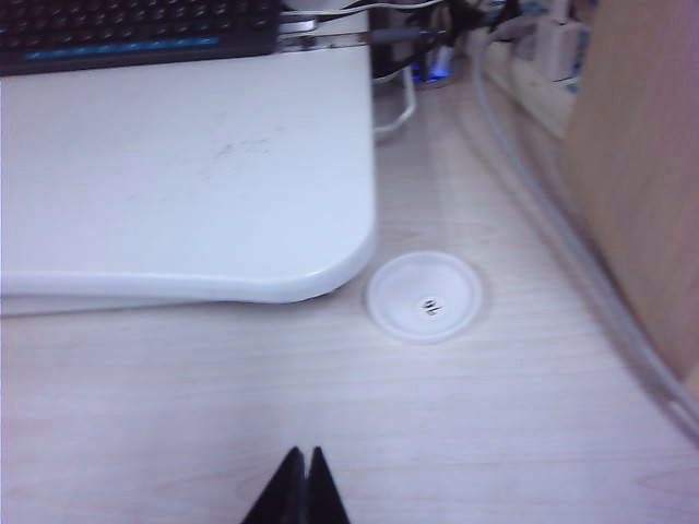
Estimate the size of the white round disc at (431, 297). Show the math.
True span ≈ 7.2 cm
Endpoints: (365, 297), (483, 297)
Apparent span = 483 − 365 = 118 px
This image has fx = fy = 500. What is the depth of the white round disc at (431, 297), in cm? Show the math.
Depth = focal length × true span ÷ apparent span = 500 × 7.2 ÷ 118 = 30.5 cm
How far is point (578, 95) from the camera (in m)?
0.334
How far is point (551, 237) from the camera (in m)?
0.335
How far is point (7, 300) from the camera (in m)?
0.305
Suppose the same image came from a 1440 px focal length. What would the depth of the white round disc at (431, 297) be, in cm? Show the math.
Depth = focal length × true span ÷ apparent span = 1440 × 7.2 ÷ 118 = 87.9 cm
